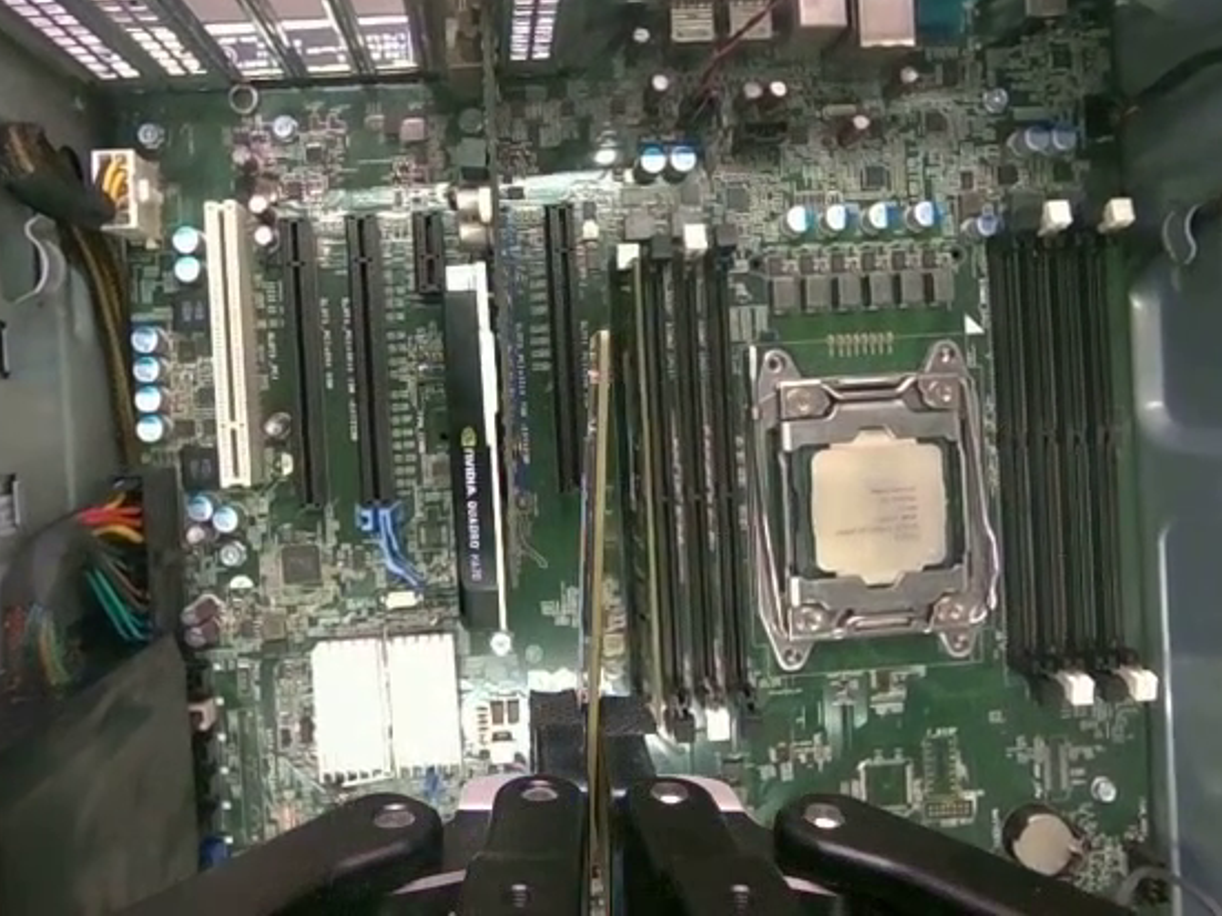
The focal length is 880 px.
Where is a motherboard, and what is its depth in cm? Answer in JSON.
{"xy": [868, 573], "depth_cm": 27.8}
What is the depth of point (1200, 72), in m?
0.250
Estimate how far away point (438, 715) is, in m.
0.269
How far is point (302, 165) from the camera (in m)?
0.276
